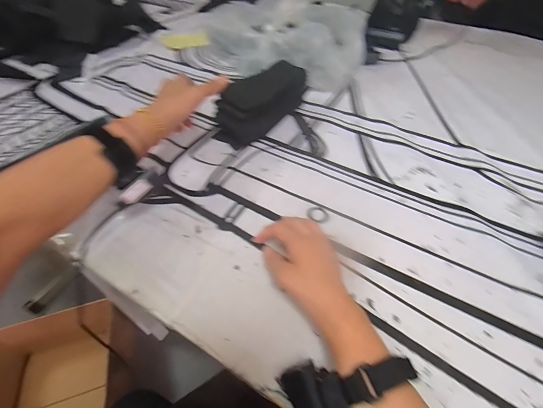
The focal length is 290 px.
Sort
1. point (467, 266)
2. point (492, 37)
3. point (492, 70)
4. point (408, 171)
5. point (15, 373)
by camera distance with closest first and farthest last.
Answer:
point (467, 266) < point (408, 171) < point (492, 70) < point (492, 37) < point (15, 373)

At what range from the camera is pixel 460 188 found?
442 mm

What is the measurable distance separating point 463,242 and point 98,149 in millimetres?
480

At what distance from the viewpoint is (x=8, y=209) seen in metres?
0.278

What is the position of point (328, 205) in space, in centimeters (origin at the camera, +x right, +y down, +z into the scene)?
(8.5, 0.3, 42.8)

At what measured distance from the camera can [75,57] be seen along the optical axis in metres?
0.819

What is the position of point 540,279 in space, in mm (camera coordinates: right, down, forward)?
(326, 92, 347)

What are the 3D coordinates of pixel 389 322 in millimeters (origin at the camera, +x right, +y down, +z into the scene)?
(131, 131, 316)

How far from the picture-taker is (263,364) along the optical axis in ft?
0.946

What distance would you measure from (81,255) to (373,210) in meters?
0.408

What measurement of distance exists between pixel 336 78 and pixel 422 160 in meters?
0.282

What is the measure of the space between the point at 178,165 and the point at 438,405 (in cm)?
46.9

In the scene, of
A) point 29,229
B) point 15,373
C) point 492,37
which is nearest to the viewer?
point 29,229

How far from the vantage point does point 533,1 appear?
77.2 centimetres

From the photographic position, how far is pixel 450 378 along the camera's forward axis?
0.934 feet

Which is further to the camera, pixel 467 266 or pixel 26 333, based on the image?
pixel 26 333

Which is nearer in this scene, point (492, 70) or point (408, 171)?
point (408, 171)

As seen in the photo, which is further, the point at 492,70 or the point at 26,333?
the point at 26,333

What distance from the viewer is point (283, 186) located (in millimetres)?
460

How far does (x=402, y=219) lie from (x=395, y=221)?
0.011m

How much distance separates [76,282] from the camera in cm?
116.7

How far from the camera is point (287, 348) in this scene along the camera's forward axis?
0.971ft

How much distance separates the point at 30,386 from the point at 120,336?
0.293 m
